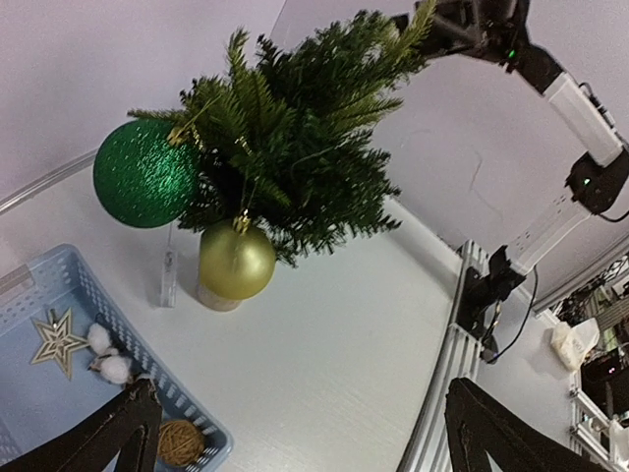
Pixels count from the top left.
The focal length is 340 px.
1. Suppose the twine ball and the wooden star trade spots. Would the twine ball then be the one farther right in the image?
no
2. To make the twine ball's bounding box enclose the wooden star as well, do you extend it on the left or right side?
left
